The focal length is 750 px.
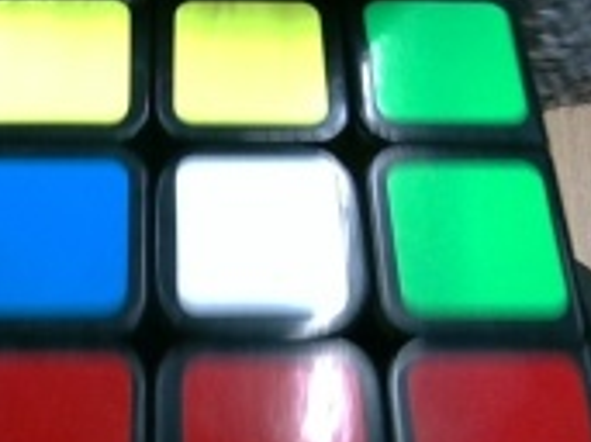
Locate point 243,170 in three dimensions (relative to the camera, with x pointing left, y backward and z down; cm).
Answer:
(0.6, -7.9, -0.5)

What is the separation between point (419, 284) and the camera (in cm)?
7.6

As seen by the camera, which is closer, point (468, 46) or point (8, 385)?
point (8, 385)

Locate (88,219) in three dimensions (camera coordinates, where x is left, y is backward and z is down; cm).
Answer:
(2.1, -7.4, 0.0)

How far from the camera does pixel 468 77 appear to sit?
3.51 inches

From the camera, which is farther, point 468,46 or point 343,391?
point 468,46

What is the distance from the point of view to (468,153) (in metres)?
0.084

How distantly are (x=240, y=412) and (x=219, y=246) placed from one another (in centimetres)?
1.7

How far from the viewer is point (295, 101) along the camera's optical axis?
84mm

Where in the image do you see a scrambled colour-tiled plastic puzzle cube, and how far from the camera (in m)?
(257, 274), 0.074 m

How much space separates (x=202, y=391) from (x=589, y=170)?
0.166 meters

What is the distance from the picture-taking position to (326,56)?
0.087 metres

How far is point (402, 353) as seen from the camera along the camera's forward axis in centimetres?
7.3

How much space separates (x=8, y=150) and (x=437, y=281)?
46 millimetres

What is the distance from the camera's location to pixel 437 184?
0.268ft

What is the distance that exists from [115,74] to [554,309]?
51mm

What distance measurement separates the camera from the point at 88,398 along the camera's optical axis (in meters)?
0.066
